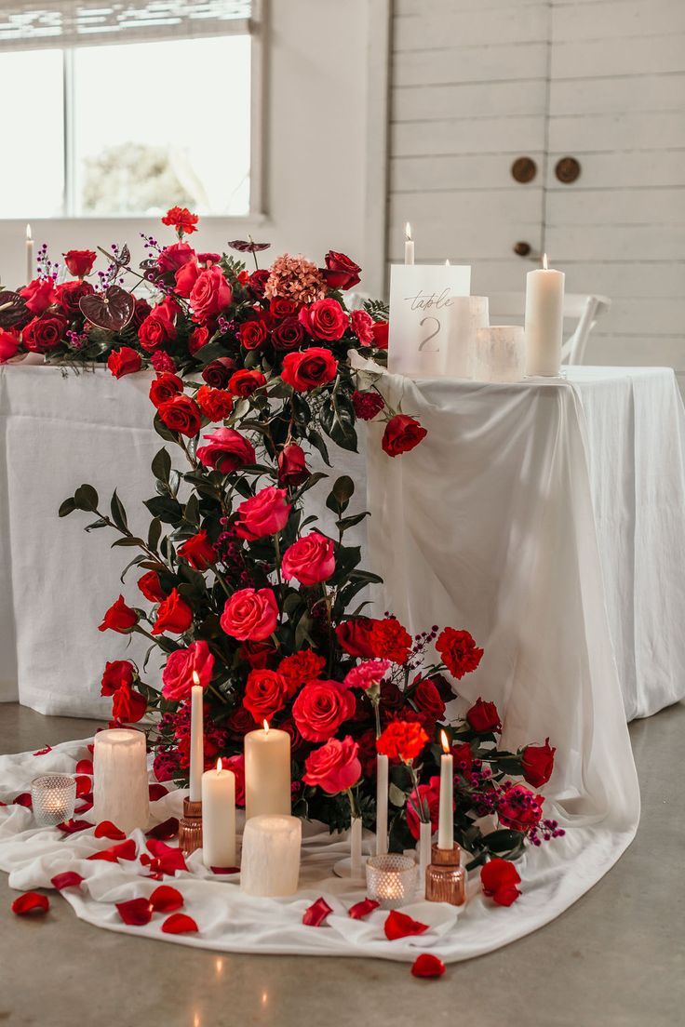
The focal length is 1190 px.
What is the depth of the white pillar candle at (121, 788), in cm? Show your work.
Opposite edges: (125, 728), (126, 835)
True size: about 15.9 cm
Apparent size = sqrt((126 - 125)^2 + (835 - 728)^2) = 107 px
Distance = focal length * true size / apparent size = 1190 * 15.9 / 107 = 176.8 cm
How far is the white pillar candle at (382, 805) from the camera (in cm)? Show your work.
Opposite edges: (383, 754), (381, 856)
True size: about 13.4 cm
Apparent size = sqrt((383 - 381)^2 + (856 - 754)^2) = 102 px
Distance = focal length * true size / apparent size = 1190 * 13.4 / 102 = 156.3 cm
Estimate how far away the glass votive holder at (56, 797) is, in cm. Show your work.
Opposite edges: (52, 773), (52, 826)
True size: about 8.0 cm
Apparent size = 826 - 773 = 53 px
Distance = focal length * true size / apparent size = 1190 * 8.0 / 53 = 179.6 cm
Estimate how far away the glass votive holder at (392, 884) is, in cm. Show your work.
Opposite edges: (390, 853), (390, 909)
True size: about 7.1 cm
Apparent size = 909 - 853 = 56 px
Distance = focal length * true size / apparent size = 1190 * 7.1 / 56 = 150.9 cm
